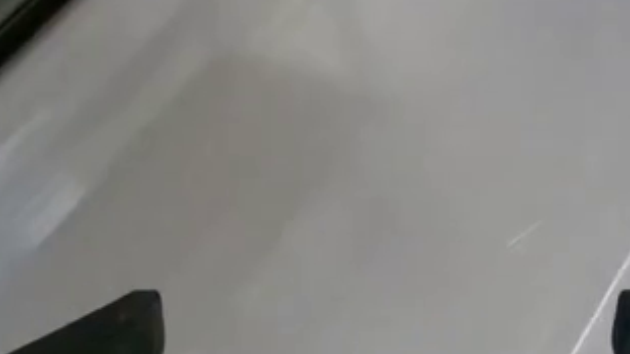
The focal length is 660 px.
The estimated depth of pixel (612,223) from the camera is 26 cm.
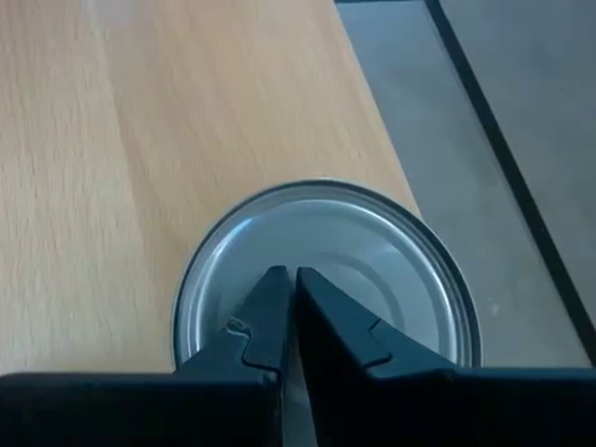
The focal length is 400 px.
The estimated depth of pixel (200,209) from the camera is 14 cm.
